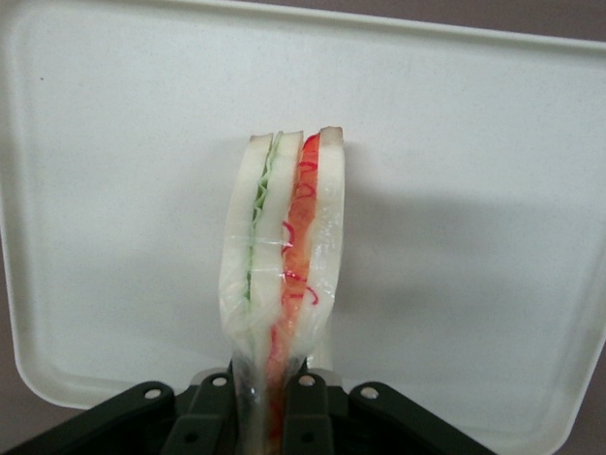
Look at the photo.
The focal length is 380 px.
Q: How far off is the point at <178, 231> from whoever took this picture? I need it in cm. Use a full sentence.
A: Seen from the camera, the point at <178, 231> lies at a depth of 24 centimeters.
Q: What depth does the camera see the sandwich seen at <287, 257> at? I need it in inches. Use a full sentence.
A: Seen from the camera, the sandwich seen at <287, 257> lies at a depth of 5 inches.
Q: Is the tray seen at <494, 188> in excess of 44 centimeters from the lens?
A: Nope
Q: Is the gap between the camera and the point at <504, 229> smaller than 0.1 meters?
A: Nope
